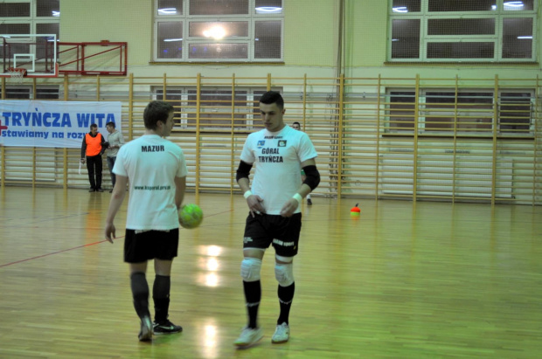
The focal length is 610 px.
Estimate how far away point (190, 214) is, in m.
4.020
